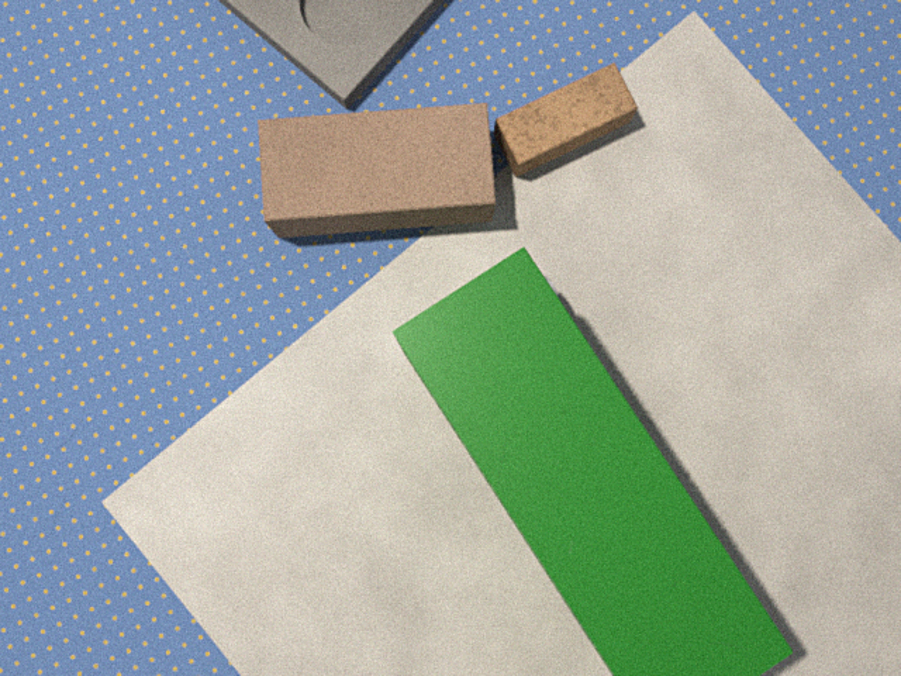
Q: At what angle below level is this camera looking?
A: 85°
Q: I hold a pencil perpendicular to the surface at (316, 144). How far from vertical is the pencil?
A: 0°
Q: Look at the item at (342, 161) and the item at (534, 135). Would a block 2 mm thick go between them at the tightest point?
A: yes
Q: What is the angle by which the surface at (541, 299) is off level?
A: 0°
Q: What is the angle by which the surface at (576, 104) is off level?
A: 0°
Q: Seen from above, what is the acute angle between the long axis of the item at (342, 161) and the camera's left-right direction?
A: 4°
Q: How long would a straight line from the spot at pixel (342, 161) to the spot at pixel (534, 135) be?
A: 91 mm
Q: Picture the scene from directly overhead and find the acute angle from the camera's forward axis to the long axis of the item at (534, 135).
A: 63°
